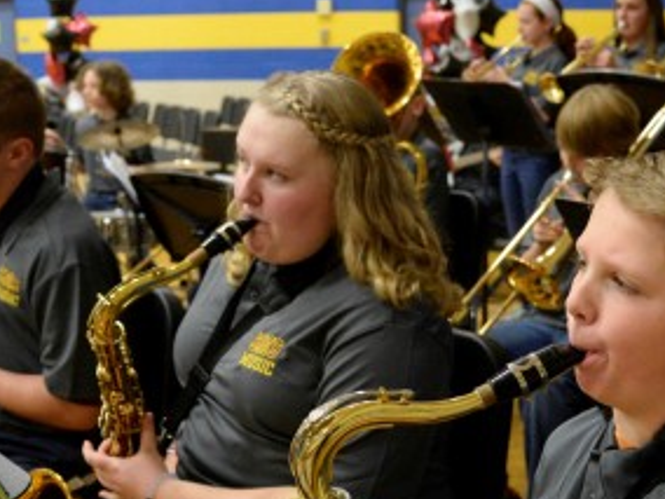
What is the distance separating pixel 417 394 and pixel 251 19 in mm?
11592

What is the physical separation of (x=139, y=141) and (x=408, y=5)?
18.3ft

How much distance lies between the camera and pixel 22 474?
206 cm

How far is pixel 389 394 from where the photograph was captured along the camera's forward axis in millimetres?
1852

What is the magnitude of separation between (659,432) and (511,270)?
2.81 m

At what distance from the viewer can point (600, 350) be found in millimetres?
1354

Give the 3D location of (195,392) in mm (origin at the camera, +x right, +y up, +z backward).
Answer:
(-296, -314, -2461)

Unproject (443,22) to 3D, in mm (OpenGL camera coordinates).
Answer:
(737, 1478, -7406)

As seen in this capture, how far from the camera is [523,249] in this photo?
475 cm

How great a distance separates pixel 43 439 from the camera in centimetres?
285

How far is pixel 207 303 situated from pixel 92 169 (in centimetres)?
685

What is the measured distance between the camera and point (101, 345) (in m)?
2.56

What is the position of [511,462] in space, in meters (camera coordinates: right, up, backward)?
(0.79, -0.94, -4.85)

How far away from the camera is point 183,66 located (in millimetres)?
13735

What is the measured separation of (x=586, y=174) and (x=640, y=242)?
37 cm

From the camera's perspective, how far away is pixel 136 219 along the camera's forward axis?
23.4 ft

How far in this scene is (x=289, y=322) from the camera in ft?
7.37
